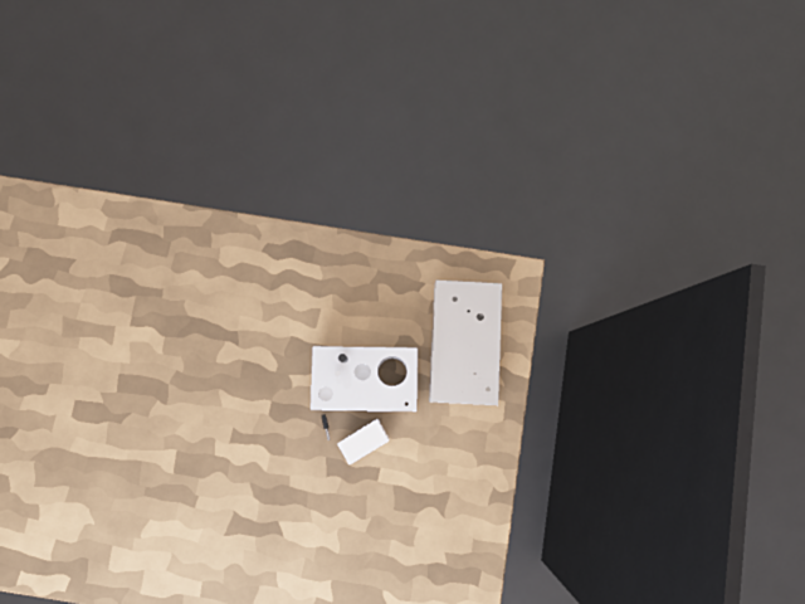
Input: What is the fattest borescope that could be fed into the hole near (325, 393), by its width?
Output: 21 millimetres
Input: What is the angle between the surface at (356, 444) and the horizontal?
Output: 0°
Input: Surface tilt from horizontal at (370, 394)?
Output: 0°
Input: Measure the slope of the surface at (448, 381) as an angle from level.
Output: 0°
